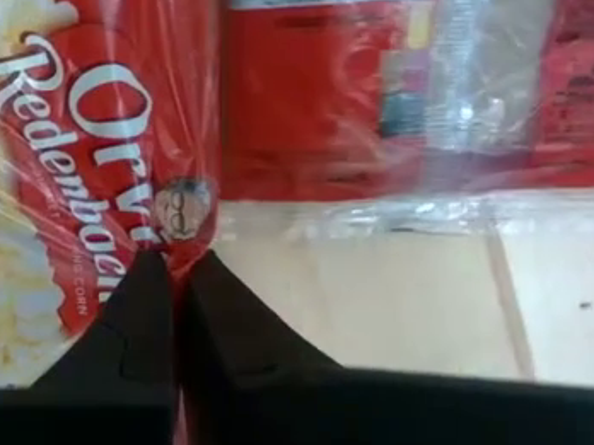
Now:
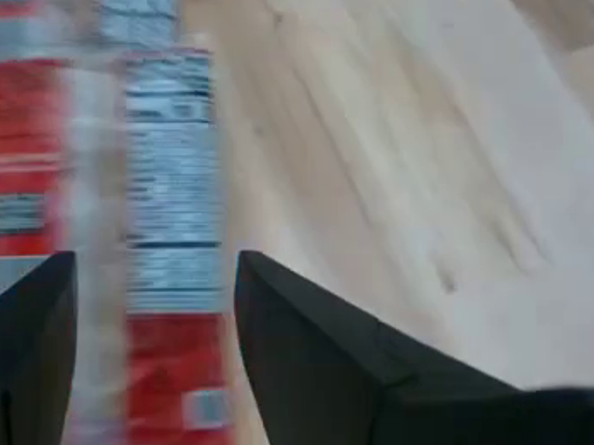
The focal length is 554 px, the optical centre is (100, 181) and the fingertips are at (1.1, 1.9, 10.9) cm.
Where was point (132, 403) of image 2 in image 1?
[547, 116]
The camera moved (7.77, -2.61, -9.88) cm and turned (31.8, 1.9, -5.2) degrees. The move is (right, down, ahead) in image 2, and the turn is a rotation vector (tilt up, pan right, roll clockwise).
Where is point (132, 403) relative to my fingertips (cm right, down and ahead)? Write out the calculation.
Match in image 1: (547, 116)
Lens distortion: small
Corrected for the turn = (547, 116) rotated by (-31.8, -1.9, 5.2) degrees = (557, 484)
Disparity in x = 557 - 132 = 425 px
Pixels from centre = 557 - 100 = 457 px
Depth = (focal length * move right - pixels from centre * move ahead) / disparity = (554 * 7.77 - 457 * (-9.88)) / 425 = (4304.58 - (-4515.16)) / 425 = 8819.74 / 425 = 20.8 cm
Right of the camera = (x - centre x) * depth / focal length = (132 - 100) * 20.8 / 554 = 1.2 cm
Down from the camera = (y - centre y) * depth / focal length = (403 - 181) * 20.8 / 554 = 8.3 cm
From the fingertips = (right, down, depth) - fingertips = (1.2, 8.3, 20.8) - (1.1, 1.9, 10.9) = (0.1, 6.4, 9.9) cm
If I closed now, would that point be between the fingertips? no
